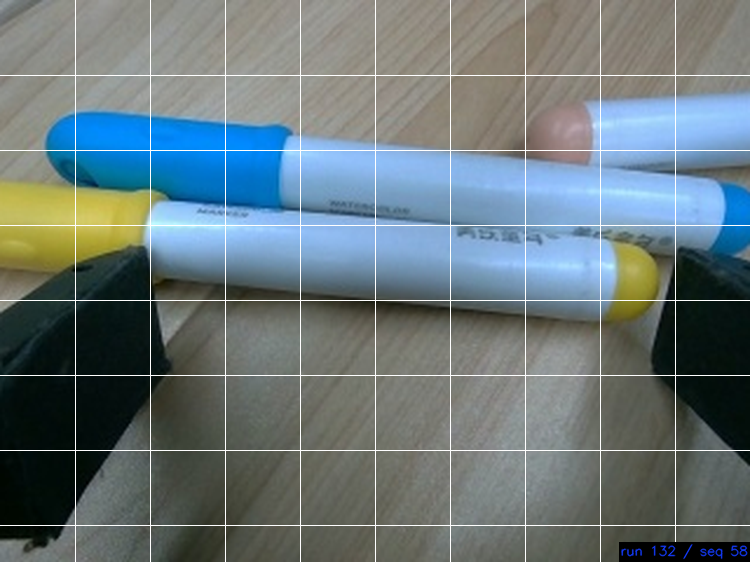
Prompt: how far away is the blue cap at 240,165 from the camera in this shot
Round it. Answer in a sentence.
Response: The blue cap at 240,165 sits about 9 cm away.

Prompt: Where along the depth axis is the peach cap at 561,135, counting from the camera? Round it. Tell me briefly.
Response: Roughly 10 cm.

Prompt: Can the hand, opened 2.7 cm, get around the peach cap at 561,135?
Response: Yep.

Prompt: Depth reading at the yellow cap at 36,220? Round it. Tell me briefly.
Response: 9 cm.

